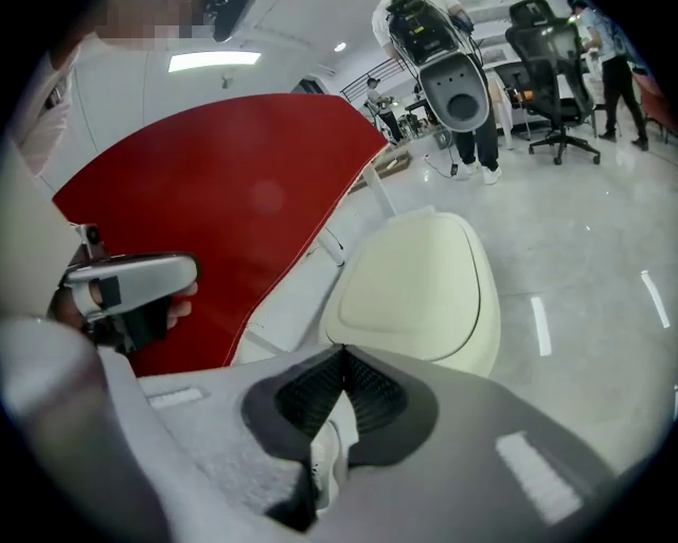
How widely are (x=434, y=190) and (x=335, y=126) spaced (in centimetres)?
128.9

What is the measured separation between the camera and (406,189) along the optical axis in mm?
1633

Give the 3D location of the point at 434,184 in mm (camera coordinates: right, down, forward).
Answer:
(900, -800, 1330)

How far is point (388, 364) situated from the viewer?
0.073m

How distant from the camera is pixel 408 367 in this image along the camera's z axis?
6.7 cm

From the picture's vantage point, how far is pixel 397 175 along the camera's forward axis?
87.42 inches

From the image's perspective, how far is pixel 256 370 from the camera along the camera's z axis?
0.062 m

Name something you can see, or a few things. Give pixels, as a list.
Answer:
- bin [418, 287]

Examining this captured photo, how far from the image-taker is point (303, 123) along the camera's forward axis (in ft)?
0.874

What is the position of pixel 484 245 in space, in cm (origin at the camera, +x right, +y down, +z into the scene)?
(67.1, -9.7, 60.4)

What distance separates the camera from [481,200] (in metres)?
0.801

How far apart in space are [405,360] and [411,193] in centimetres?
173.5

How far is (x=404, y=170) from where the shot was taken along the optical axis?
2.236 m

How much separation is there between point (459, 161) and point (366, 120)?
1.700 meters

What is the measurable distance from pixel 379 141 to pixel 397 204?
3.662 feet
